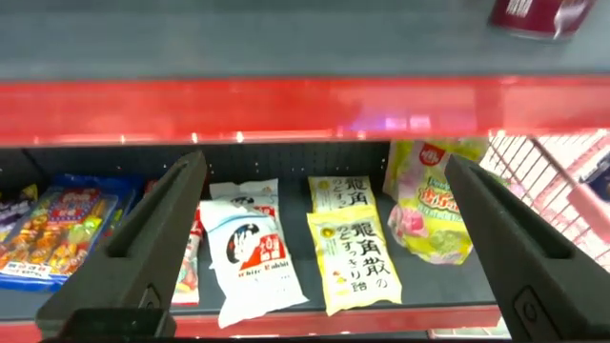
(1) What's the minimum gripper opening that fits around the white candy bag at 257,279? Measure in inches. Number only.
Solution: 4.7
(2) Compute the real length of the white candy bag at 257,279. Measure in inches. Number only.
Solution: 7.6
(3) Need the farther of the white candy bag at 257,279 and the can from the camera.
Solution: white candy bag
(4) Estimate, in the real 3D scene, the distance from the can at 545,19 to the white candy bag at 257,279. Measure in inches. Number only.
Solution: 17.6
